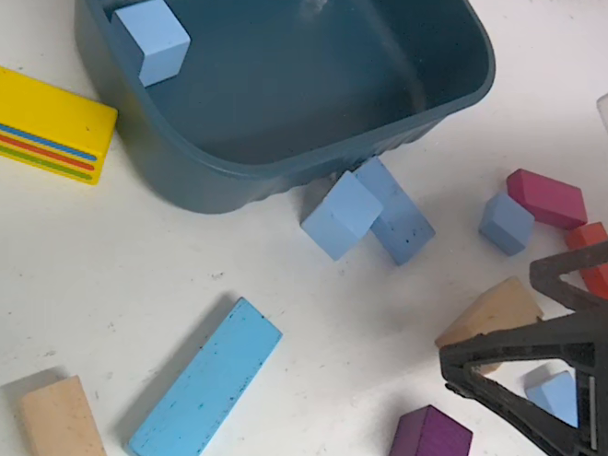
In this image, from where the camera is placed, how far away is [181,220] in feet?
1.089

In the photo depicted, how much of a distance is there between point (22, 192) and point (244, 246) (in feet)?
0.371

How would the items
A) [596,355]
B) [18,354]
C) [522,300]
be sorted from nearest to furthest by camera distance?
[596,355]
[18,354]
[522,300]

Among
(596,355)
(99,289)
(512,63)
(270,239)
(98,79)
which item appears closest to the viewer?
(596,355)

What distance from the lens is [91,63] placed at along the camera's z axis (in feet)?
1.044

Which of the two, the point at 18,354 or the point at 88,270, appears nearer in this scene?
the point at 18,354

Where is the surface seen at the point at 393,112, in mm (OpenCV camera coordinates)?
(62, -74, 431)

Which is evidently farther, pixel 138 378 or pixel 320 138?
pixel 320 138

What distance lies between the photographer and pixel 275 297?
0.337 metres

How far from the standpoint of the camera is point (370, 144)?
332 millimetres

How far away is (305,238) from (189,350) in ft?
0.312

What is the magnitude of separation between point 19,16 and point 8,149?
84 mm

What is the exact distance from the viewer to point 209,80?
374 millimetres

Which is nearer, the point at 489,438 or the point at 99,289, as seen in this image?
the point at 99,289

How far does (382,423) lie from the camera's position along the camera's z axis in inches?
13.12

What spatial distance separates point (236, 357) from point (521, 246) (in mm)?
222

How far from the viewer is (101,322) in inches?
11.50

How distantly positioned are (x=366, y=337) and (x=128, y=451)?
14.3 centimetres

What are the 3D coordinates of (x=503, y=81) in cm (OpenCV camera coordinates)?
(16.2, -11.0, 50.6)

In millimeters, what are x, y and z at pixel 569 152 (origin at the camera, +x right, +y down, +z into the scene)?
(217, -57, 506)

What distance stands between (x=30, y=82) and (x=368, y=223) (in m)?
0.185

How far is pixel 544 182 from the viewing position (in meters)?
0.453

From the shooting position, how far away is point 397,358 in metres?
0.354
